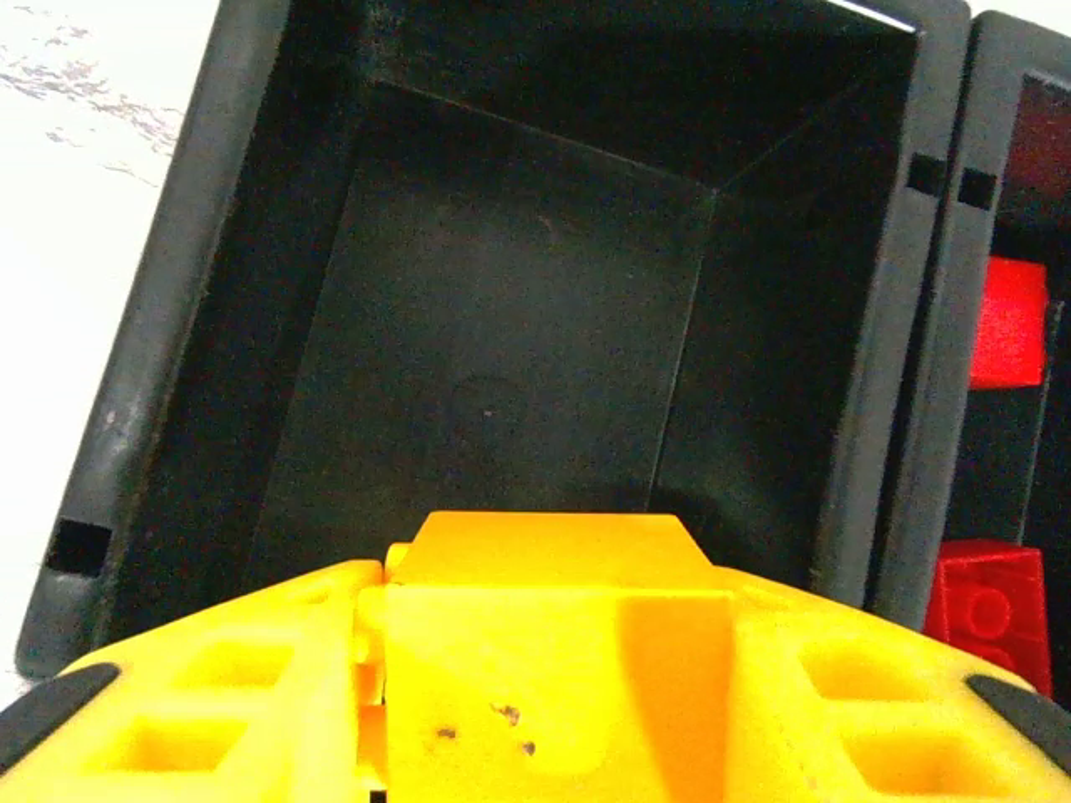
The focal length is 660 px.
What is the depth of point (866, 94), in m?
0.125
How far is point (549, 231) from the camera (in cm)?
17.9
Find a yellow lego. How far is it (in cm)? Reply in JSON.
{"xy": [563, 656], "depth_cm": 7.4}
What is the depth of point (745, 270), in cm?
15.9
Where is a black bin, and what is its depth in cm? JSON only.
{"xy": [507, 255], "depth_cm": 17.6}
